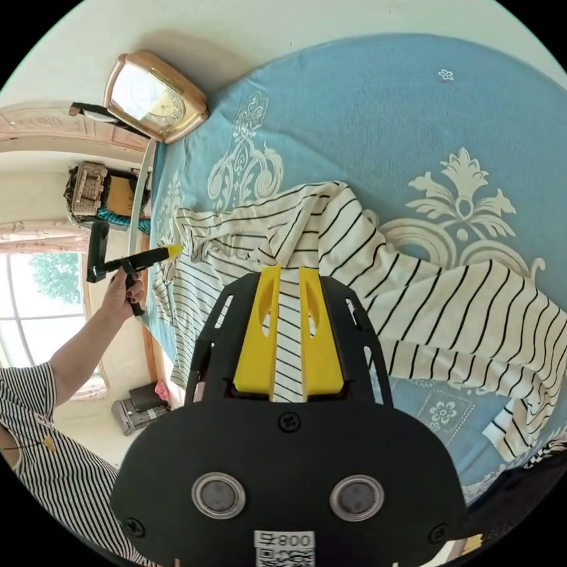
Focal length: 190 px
Query: Range to the spot at (x=363, y=267)? Measure in cm. Tell me briefly.
Result: Around 19.8 centimeters.
Query: Does the spot at (x=337, y=221) appear deeper in the image than the spot at (x=454, y=282)? Reply YES or NO.
Result: YES
Query: For this image, determine the depth of the spot at (x=324, y=323). Measure in cm. Answer in a sentence.
Result: Its depth is about 8.2 centimeters.
Query: Do you think the spot at (x=445, y=252) or the spot at (x=370, y=193) is closer to the camera? Answer in a sentence.
Result: I'd say the spot at (x=445, y=252).
Query: Give an estimate of the distance between the spot at (x=324, y=323) and the spot at (x=454, y=282). Measure in cm. Answer in a sentence.
Result: It's about 16.6 centimeters.
Query: Find the depth of the spot at (x=202, y=258). Measure in cm. Tell me briefly.
Result: 40.7 centimeters, roughly.
Query: What is the true 3D distance from the spot at (x=445, y=252) to the spot at (x=337, y=221)? Measure in cm. Tell me briefly.
Result: Best guess: 12.7 centimeters.
